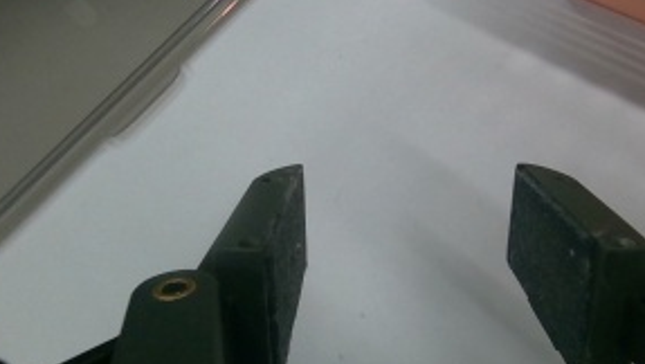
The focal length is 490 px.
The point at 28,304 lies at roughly 19.0 cm from the camera.
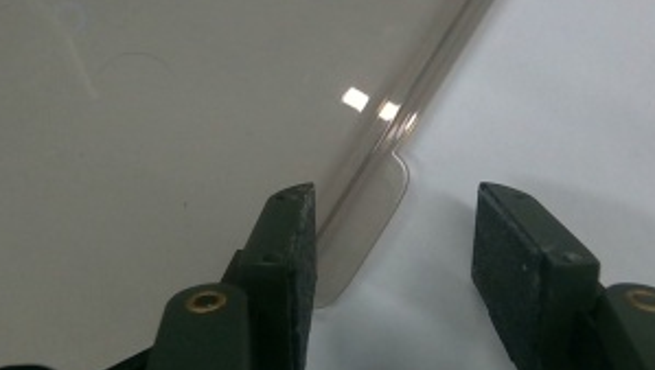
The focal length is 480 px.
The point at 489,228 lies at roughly 8.6 cm from the camera.
